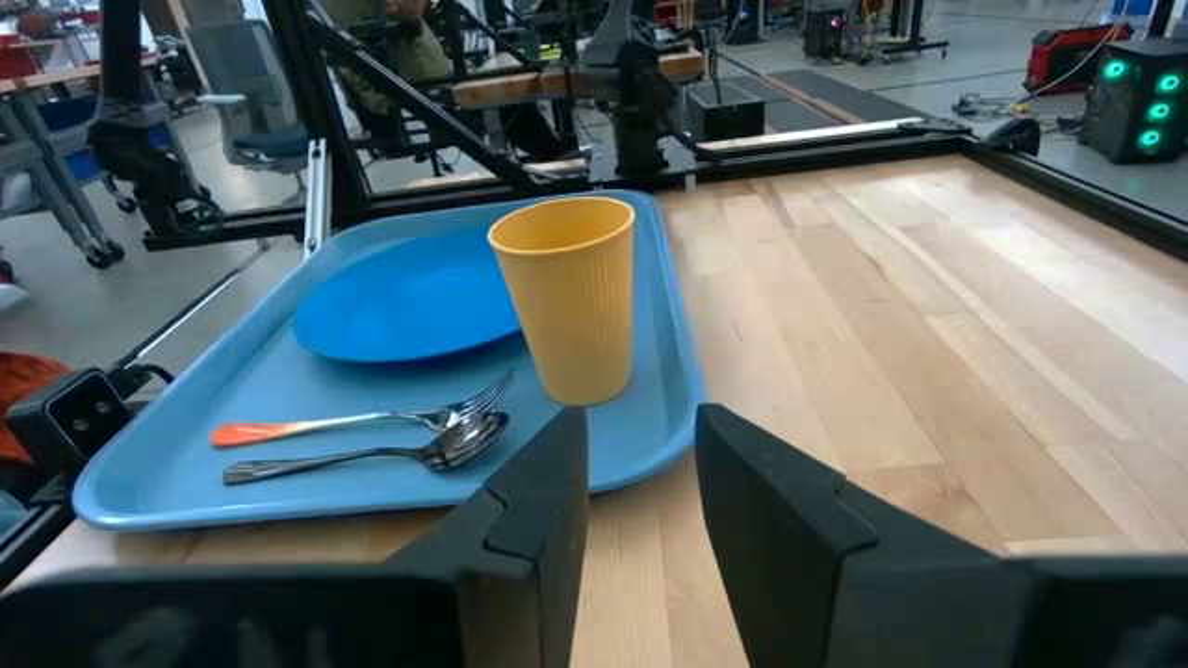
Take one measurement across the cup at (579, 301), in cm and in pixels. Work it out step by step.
Real size ~ 6.6 cm
Edge pixels: (513, 301), (632, 301)
Apparent size = 632 - 513 = 119 px
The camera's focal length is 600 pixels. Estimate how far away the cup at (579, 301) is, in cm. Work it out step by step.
Distance = focal length * real size / apparent size = 600 * 6.6 / 119 = 33.3 cm
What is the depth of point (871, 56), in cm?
499.6
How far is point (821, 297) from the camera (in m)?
0.442
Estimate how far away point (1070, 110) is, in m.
3.483
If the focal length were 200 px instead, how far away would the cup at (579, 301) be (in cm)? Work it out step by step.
Distance = focal length * real size / apparent size = 200 * 6.6 / 119 = 11.1 cm
